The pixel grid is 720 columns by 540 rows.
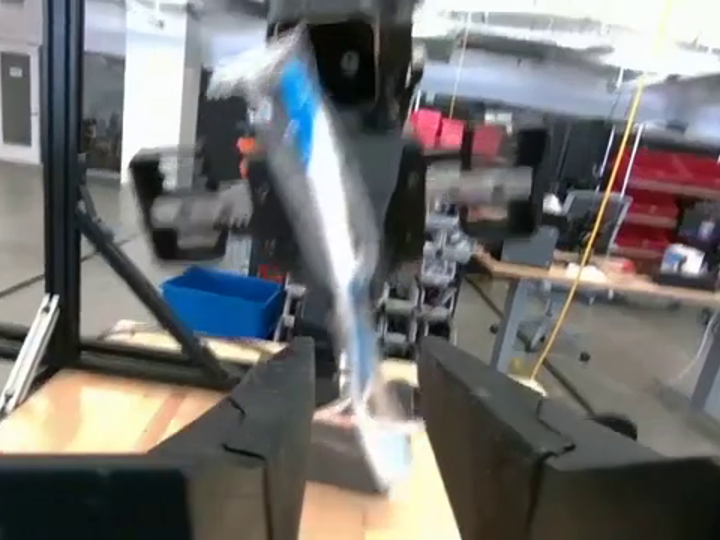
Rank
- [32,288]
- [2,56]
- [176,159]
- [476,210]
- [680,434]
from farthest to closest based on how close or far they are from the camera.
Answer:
[2,56], [32,288], [680,434], [476,210], [176,159]

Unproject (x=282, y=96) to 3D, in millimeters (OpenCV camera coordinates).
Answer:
(-20, -44, 120)

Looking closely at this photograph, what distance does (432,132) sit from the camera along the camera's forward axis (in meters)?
2.230

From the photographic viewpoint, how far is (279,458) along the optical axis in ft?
0.206

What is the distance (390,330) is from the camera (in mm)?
2418

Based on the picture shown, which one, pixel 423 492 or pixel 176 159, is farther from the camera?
pixel 423 492

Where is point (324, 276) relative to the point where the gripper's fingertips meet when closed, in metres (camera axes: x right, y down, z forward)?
(-0.011, -0.017, 0.033)

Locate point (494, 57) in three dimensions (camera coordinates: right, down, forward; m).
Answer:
(1.323, -2.114, 4.927)

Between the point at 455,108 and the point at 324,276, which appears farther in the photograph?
the point at 455,108

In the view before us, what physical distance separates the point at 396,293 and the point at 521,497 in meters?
2.331

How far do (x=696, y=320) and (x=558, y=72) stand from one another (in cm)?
271.1

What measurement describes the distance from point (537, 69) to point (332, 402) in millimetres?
5167

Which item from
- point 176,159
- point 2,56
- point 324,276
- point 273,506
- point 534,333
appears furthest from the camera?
point 2,56

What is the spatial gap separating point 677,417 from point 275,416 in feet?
10.941

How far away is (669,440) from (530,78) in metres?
3.707

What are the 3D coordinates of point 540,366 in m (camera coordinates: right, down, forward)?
(1.135, 0.613, 3.158)

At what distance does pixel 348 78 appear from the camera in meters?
0.217

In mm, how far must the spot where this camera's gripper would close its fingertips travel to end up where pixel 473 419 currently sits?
37

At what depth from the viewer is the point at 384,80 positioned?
0.717 feet

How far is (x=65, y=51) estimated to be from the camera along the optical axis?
536 mm

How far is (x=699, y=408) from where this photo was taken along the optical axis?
111.01 inches

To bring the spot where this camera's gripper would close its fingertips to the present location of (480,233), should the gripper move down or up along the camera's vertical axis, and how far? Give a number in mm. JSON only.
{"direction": "up", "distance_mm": 37}

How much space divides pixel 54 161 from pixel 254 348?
41.1cm

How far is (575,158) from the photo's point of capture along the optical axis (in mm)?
4973

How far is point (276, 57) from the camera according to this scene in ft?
0.387

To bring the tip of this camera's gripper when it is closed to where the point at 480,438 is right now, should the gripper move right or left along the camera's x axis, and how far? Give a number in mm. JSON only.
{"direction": "right", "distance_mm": 17}

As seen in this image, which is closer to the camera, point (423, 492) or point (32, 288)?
point (423, 492)
